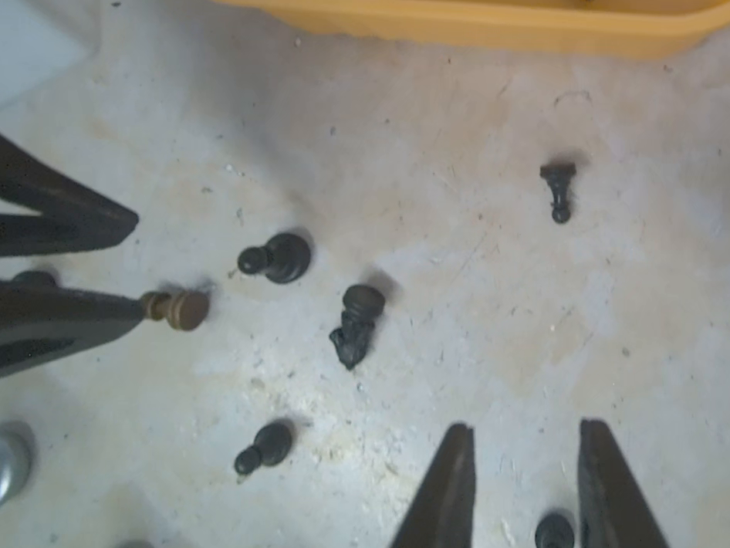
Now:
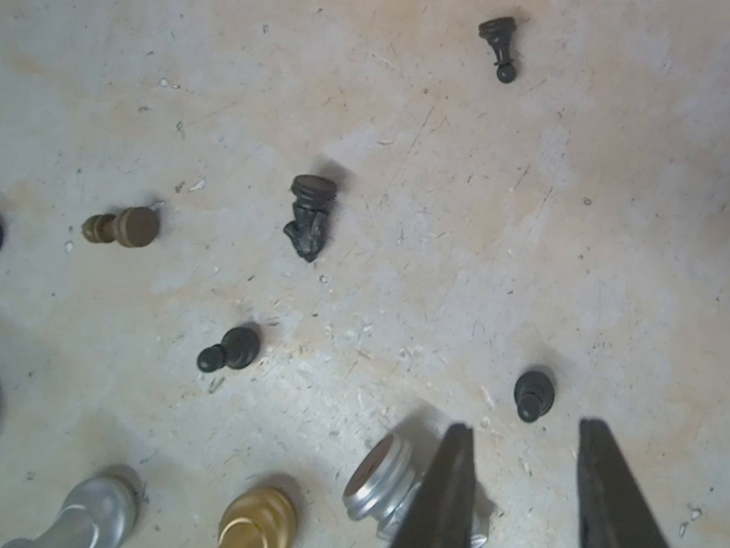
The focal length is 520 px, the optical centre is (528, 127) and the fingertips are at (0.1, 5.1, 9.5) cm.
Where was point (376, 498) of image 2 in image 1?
out of view
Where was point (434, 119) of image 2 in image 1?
[485, 245]
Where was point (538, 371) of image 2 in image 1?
[560, 514]
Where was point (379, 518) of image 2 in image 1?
out of view
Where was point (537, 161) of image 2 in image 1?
[581, 304]
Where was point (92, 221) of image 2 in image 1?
[147, 298]
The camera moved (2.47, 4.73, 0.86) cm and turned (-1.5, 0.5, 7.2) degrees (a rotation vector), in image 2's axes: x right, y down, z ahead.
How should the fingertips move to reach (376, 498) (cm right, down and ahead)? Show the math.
Same point in image 1: out of view, so can't triangulate
Depth by eye ≈ 17.8 cm
Right of the camera ≈ -5.2 cm
Down from the camera ≈ 11.8 cm
From the fingertips = (right, down, depth) − fingertips = (-5.2, 11.8, 17.8) − (0.1, 5.1, 9.5) = (-5.3, 6.7, 8.3) cm
Between the fingers? no
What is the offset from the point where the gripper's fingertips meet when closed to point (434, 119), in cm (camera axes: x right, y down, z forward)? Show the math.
Same point in image 1: (485, 245)
Lens distortion: small, but non-square pixels can throw off triangulation
Depth by eye ≈ 21.9 cm
Right of the camera = (x − centre x) × depth ÷ focal length = (434 − 528) × 21.9 ÷ 520 = -4.0 cm
Down from the camera = (y − centre y) × depth ÷ focal length = (119 − 127) × 21.9 ÷ 520 = -0.3 cm
From the fingertips = (right, down, depth) − fingertips = (-4.0, -0.3, 21.9) − (0.1, 5.1, 9.5) = (-4.1, -5.4, 12.4) cm
Between the fingers? no
